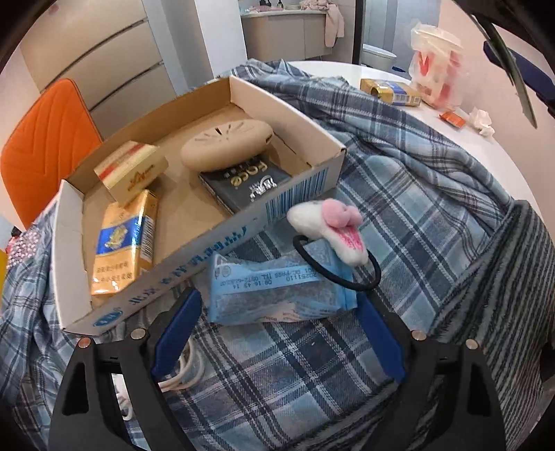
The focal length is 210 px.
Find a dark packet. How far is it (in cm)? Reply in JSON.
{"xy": [243, 187], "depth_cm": 14.0}
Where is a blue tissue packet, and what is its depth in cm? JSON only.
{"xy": [278, 295], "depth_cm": 10.1}
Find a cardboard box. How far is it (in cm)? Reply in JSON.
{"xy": [288, 115], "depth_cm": 15.8}
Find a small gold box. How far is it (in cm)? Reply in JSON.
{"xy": [130, 170], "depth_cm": 13.6}
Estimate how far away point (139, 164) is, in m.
0.14
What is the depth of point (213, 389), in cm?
9.8
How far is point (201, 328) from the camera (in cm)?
11.8
